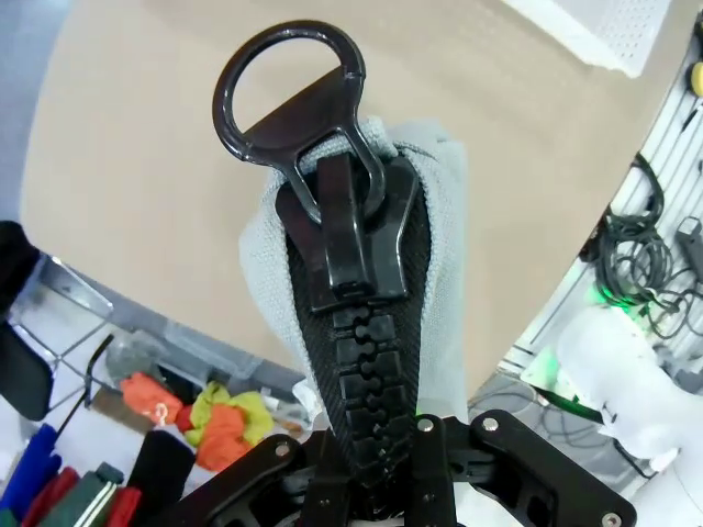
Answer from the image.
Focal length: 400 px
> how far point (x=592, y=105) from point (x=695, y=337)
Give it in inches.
~25.5 in
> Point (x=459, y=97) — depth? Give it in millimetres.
322 mm or so.
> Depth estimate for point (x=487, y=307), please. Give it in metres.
I'd estimate 0.414 m.
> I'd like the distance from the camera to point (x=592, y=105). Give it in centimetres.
32.2 cm or so.
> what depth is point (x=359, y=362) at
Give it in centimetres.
Roughly 8.5 cm.
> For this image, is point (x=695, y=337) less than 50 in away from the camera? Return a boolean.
true
